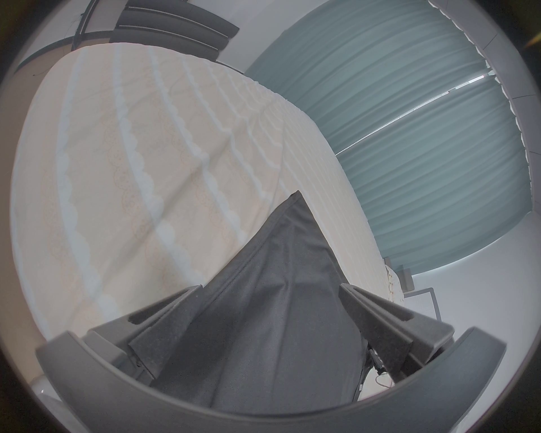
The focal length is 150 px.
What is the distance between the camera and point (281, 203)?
10.02 inches

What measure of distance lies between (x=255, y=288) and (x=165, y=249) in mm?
103

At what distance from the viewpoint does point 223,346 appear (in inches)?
4.13

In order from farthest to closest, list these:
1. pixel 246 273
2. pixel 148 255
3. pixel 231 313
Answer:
pixel 246 273 → pixel 231 313 → pixel 148 255

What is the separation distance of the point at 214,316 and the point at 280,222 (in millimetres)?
156

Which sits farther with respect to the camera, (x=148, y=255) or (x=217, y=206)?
(x=217, y=206)

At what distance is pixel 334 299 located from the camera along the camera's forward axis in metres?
0.27

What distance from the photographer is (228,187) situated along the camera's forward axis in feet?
0.62

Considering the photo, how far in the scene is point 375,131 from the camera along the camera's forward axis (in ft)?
3.50

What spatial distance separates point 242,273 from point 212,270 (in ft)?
0.10

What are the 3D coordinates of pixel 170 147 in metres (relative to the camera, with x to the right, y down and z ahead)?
(-0.120, -0.083, 0.144)

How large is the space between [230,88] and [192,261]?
404mm

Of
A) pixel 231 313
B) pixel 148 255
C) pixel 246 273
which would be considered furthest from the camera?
pixel 246 273

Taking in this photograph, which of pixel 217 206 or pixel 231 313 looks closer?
pixel 231 313

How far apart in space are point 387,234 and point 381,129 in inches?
42.64

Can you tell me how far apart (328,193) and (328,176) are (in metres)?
0.14

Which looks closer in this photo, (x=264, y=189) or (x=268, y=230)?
(x=268, y=230)

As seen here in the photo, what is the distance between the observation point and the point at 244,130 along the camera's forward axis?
259 millimetres

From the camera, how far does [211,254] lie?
0.466 ft

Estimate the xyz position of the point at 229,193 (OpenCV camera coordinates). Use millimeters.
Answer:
(-53, -30, 186)

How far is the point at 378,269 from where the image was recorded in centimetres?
80.2

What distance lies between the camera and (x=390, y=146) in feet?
3.41

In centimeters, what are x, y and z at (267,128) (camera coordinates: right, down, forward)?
(-0.7, -22.4, 33.9)
